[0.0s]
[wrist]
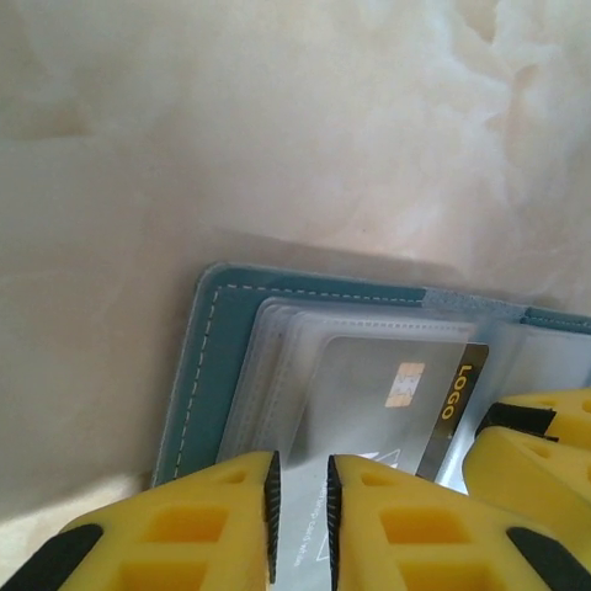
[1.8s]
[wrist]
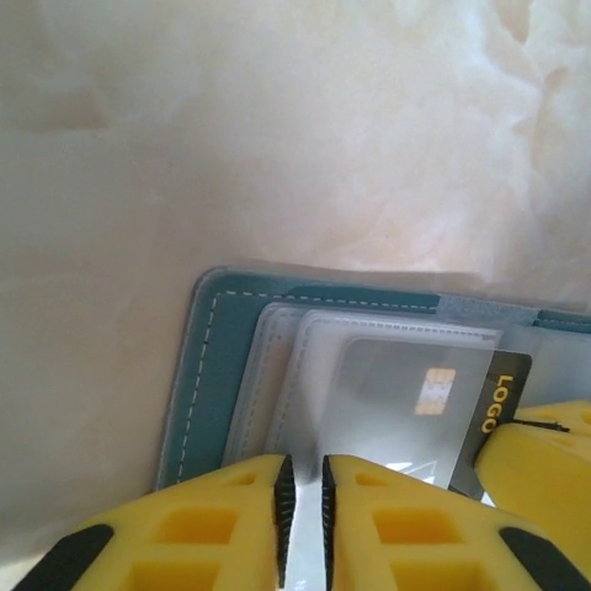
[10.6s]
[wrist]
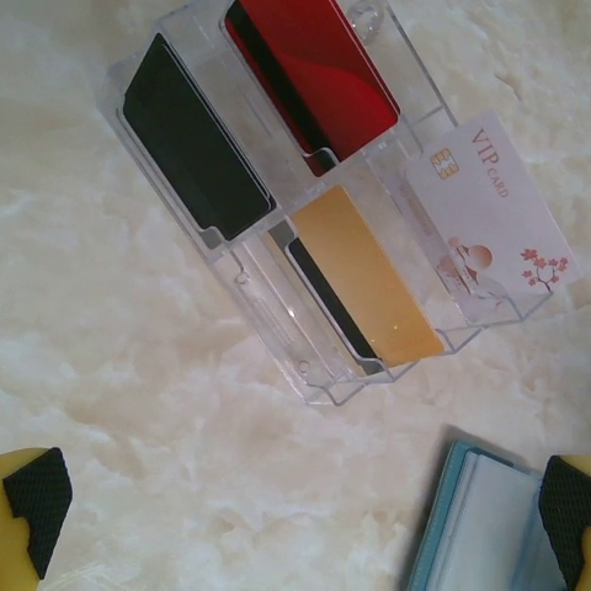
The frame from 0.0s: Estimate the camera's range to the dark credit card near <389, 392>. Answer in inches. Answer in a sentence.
In camera coordinates, the dark credit card near <389, 392> has a depth of 4.2 inches.
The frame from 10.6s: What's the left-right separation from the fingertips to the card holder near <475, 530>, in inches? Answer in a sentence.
I need to move sideways to line up with the card holder near <475, 530>, and the move is 4.2 inches right.
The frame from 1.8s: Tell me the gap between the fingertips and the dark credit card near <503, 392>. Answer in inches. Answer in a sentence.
The distance from the fingertips to the dark credit card near <503, 392> is 2.2 inches.
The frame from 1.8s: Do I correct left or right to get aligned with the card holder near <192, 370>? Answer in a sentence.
The side of the gripper that the card holder near <192, 370> is on is the left.
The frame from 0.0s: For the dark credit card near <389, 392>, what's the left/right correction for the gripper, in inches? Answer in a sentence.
The lateral shift required before the jaws line up with the dark credit card near <389, 392> is 0.7 inches right.
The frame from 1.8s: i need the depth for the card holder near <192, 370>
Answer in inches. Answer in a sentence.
The card holder near <192, 370> is at a depth of 3.3 inches.
